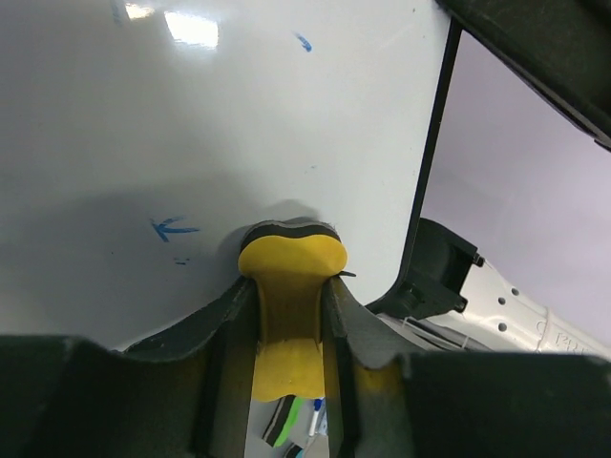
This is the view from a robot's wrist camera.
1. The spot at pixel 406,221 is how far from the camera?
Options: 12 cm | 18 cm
18 cm
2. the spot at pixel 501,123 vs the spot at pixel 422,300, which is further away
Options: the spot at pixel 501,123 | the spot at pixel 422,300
the spot at pixel 501,123
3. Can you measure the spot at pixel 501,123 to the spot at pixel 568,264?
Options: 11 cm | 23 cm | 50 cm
23 cm
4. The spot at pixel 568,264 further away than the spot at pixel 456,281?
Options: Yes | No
Yes
